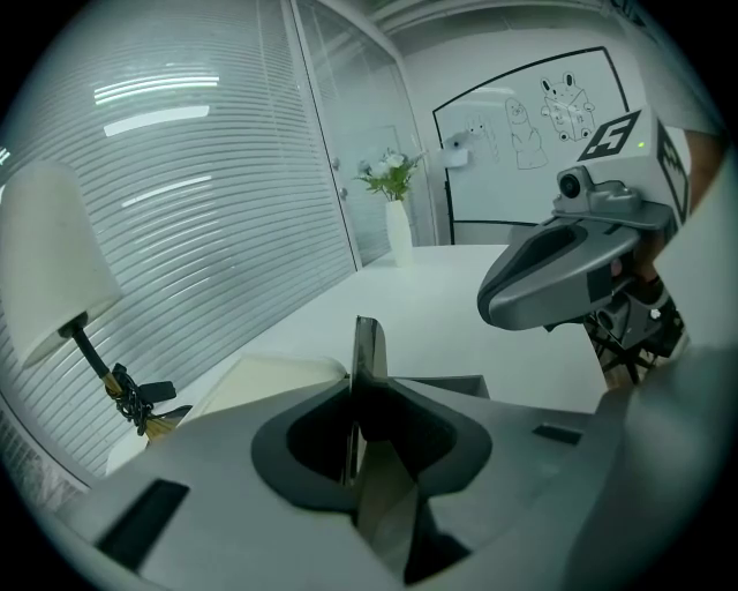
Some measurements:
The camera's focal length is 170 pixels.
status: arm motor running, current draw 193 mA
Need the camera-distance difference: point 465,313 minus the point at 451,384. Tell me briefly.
by 15.5 cm

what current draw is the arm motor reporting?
the arm motor is reporting a current draw of 193 mA.

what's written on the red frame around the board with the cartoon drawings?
the frame around that board is actually black, not red, and i don't see any writing on it.

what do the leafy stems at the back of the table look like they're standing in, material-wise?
probably ceramic or plastic

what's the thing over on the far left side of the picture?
it's a lamp with a pale shade.

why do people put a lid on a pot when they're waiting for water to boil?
the lid keeps the heat in, so the water boils faster.

